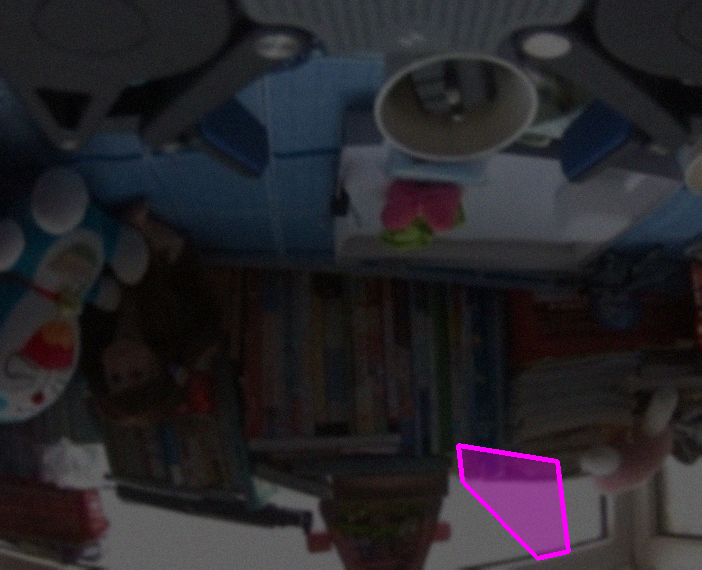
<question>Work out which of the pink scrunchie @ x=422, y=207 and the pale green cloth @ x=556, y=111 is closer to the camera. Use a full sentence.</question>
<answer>Looking at the pink scrunchie @ x=422, y=207 and the pale green cloth @ x=556, y=111, the camera sits closer to the pale green cloth.</answer>
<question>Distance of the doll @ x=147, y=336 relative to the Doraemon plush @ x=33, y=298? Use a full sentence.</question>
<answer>A string stretched from the Doraemon plush @ x=33, y=298 to the doll @ x=147, y=336 would measure 6.7 inches.</answer>
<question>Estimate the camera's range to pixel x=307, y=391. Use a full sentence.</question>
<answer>In this image, the depth of pixel x=307, y=391 is roughly 24.5 inches.</answer>
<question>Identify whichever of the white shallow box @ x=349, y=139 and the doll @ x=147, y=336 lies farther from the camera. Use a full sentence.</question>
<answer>Measured from the camera, the farther of the white shallow box @ x=349, y=139 and the doll @ x=147, y=336 is the doll.</answer>
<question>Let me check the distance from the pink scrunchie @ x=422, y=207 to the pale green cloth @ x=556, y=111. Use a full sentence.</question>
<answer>distance from the pink scrunchie @ x=422, y=207 to the pale green cloth @ x=556, y=111 is roughly 6.1 inches</answer>
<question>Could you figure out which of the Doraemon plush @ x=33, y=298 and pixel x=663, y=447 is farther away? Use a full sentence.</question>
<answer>In this photo, of the Doraemon plush @ x=33, y=298 and pixel x=663, y=447, the more distant one is pixel x=663, y=447.</answer>
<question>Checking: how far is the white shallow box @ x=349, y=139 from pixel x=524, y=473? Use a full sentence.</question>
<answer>The Euclidean distance from the white shallow box @ x=349, y=139 to pixel x=524, y=473 measures 20.8 inches.</answer>
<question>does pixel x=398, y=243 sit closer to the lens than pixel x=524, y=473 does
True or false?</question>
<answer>True</answer>
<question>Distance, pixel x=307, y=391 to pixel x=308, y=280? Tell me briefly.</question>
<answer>Going straight from pixel x=307, y=391 to pixel x=308, y=280 covers 6.4 inches.</answer>
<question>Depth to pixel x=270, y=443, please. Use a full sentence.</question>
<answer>From where the picture was taken, pixel x=270, y=443 is about 22.8 inches away.</answer>
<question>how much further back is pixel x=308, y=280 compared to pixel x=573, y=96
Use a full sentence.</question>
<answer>The front-to-back separation from pixel x=573, y=96 back to pixel x=308, y=280 is 17.0 inches.</answer>
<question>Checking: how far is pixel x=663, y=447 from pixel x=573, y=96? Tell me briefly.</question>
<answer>The estimated distance from pixel x=573, y=96 to pixel x=663, y=447 is 23.9 inches.</answer>
